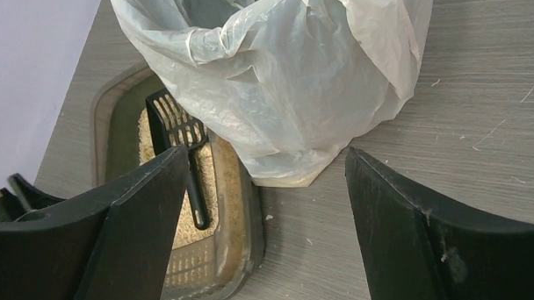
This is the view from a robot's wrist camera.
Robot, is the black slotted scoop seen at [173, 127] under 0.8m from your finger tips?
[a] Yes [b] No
a

